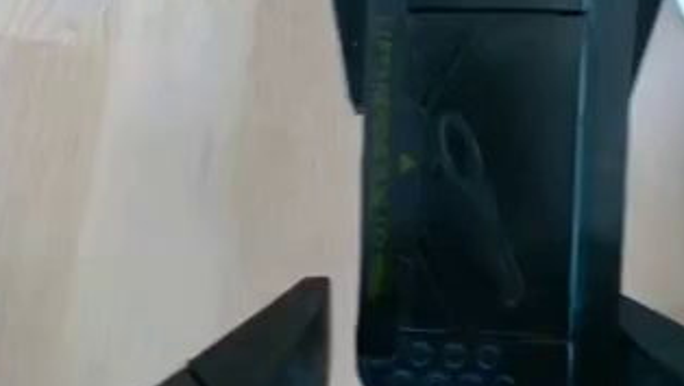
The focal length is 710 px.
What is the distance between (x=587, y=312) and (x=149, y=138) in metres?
0.189

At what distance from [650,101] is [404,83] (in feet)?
0.745

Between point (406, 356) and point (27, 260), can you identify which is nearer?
point (406, 356)

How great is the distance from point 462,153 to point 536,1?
1.9 cm

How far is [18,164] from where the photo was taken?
233 millimetres

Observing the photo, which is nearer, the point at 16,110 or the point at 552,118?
the point at 552,118

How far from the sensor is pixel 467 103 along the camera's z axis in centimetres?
8.0

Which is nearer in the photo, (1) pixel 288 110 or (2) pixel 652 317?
(2) pixel 652 317

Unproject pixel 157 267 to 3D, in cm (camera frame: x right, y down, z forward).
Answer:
(-5.8, 2.3, 22.8)

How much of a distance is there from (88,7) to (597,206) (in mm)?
221

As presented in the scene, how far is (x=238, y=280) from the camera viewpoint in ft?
0.756

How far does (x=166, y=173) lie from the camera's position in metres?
0.238

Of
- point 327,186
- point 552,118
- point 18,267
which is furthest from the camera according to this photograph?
point 327,186

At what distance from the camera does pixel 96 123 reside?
0.788ft

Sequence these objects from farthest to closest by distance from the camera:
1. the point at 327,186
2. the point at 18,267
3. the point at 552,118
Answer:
the point at 327,186, the point at 18,267, the point at 552,118

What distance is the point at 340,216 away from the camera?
242 millimetres

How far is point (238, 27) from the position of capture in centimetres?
25.9

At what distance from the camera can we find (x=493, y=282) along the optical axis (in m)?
0.080

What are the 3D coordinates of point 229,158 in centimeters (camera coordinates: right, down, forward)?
(-3.7, -1.2, 24.3)

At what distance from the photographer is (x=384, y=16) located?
81 millimetres

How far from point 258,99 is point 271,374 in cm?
18.6

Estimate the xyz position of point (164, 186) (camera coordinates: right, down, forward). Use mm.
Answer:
(-58, -2, 237)

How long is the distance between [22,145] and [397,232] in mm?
189
